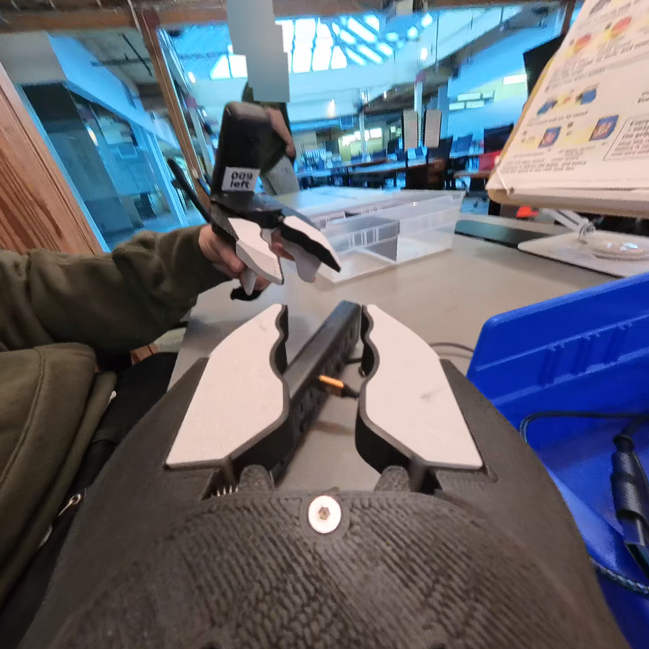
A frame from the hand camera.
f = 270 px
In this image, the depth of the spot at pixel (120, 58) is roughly 471.4 cm.
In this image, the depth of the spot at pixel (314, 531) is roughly 4.8 cm.
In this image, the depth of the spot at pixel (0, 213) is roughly 63.9 cm.
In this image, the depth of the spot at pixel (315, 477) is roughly 18.0 cm.
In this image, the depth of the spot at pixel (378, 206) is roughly 65.5 cm.
